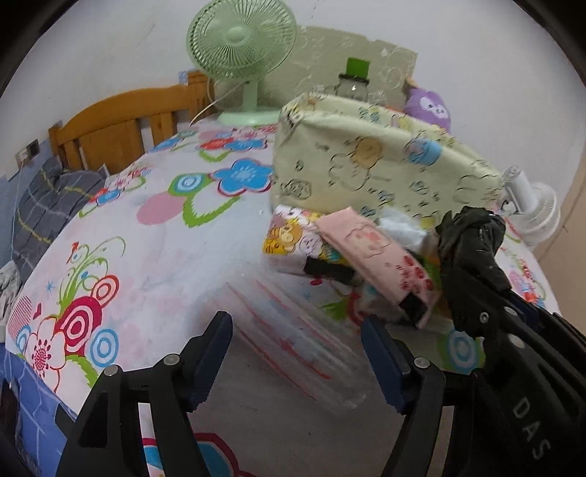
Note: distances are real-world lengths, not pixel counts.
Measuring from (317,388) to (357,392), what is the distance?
22 mm

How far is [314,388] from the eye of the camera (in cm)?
10.4

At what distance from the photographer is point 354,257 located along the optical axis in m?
0.13

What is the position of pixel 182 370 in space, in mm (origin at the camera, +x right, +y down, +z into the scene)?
(-41, 42, 67)

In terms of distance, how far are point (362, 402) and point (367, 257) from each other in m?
0.08

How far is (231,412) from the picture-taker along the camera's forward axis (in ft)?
0.30

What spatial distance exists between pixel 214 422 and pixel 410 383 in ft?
0.30

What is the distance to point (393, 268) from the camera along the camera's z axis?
12.5cm

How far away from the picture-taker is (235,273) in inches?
5.99

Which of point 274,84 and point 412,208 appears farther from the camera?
point 274,84

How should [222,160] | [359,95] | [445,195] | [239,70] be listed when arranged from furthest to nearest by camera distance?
[359,95] > [239,70] > [222,160] > [445,195]

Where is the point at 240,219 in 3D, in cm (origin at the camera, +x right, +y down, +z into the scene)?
(-4.8, -3.2, 19.3)

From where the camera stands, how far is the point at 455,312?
96mm

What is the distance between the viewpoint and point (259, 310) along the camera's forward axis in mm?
135

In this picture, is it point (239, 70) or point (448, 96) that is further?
point (448, 96)

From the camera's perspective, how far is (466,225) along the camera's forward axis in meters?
0.10

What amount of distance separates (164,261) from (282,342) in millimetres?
107
